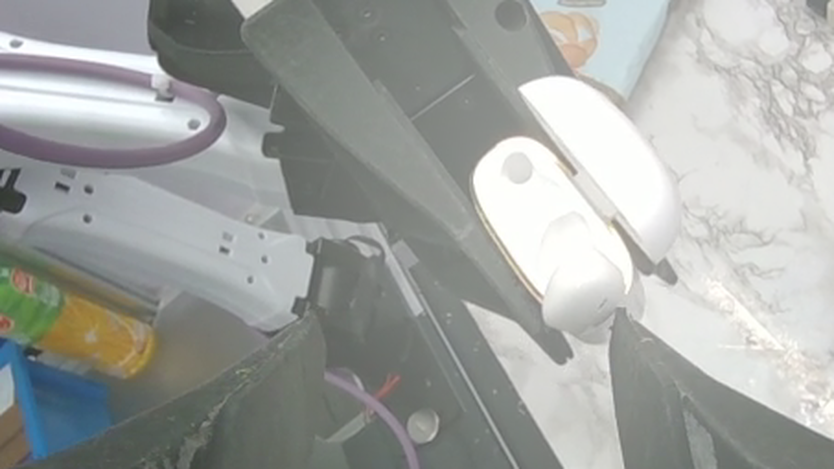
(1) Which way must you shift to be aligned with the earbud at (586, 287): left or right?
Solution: right
